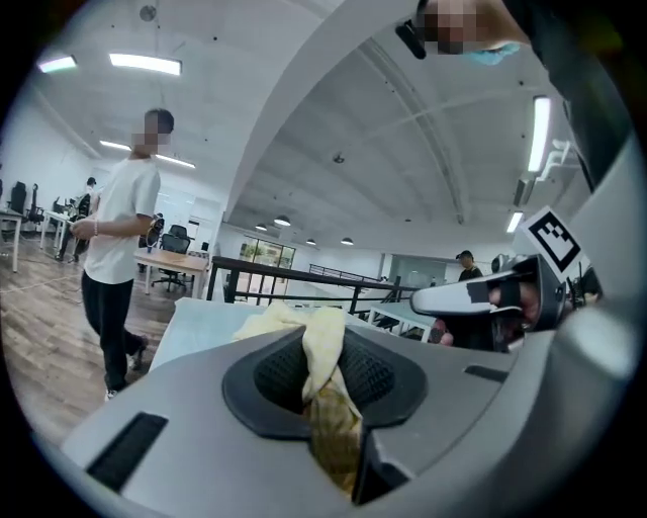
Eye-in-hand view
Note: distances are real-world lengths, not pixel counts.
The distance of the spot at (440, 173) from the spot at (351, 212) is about 12.8 feet.
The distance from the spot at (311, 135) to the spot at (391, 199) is 10.2 feet.
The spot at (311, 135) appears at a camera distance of 8.5 feet.
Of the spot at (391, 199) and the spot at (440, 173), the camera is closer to the spot at (440, 173).
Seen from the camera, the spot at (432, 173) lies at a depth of 8.9 feet.
